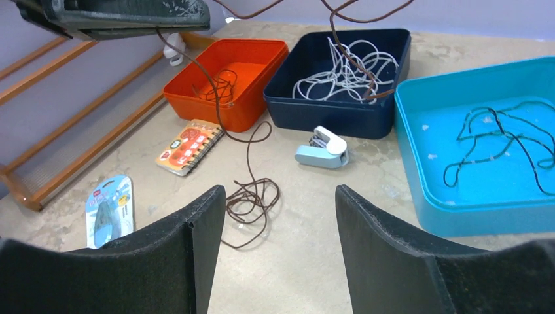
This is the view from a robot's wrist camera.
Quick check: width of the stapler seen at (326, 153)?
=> The width of the stapler seen at (326, 153) is 0.058 metres.
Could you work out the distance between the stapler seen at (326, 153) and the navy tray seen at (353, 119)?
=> The Euclidean distance from the stapler seen at (326, 153) to the navy tray seen at (353, 119) measures 0.059 metres.
